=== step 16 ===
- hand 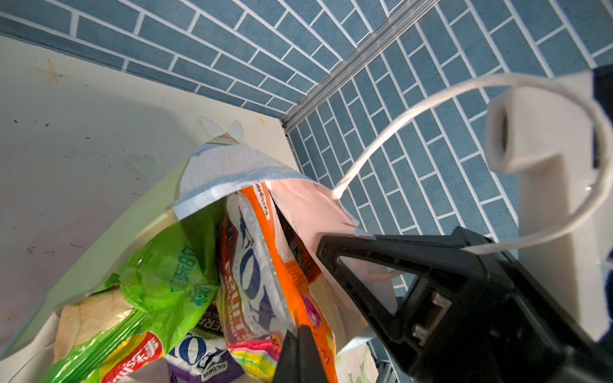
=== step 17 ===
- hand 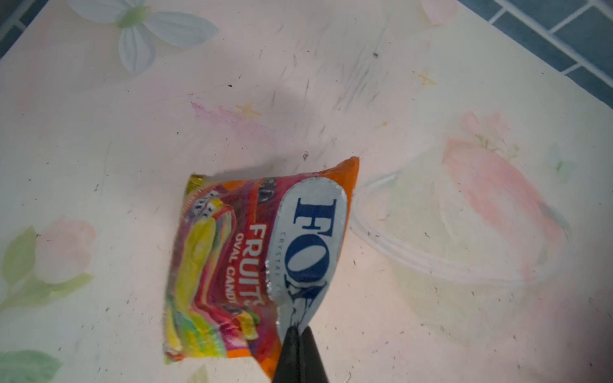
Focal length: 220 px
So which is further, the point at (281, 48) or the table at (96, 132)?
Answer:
The point at (281, 48)
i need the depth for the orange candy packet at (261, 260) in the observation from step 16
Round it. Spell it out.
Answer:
Ten centimetres
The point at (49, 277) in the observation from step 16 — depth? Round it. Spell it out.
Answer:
Twenty centimetres
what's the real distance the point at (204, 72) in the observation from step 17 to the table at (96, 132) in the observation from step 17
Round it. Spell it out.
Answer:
Ten centimetres
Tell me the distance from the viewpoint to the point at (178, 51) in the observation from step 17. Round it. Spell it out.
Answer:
Twenty centimetres
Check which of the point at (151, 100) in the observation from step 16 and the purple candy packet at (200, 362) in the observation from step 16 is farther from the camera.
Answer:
The point at (151, 100) in the observation from step 16
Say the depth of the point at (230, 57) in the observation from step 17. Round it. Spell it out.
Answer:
Twenty-one centimetres
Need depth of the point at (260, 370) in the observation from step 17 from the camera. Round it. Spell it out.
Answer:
Sixteen centimetres
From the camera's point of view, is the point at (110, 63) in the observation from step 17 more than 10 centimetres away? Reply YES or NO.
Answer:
YES
